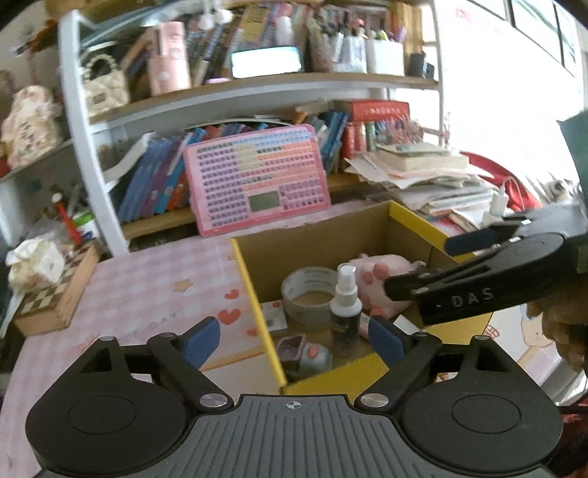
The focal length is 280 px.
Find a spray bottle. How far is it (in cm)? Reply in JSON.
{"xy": [346, 306], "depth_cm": 26.7}
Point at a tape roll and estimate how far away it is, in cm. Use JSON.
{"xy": [303, 281], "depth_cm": 39.4}
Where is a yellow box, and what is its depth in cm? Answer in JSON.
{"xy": [386, 228], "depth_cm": 40.2}
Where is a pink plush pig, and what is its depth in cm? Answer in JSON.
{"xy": [372, 271], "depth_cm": 32.5}
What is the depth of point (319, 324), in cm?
33.9
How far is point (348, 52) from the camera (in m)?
0.510
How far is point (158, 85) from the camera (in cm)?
43.9
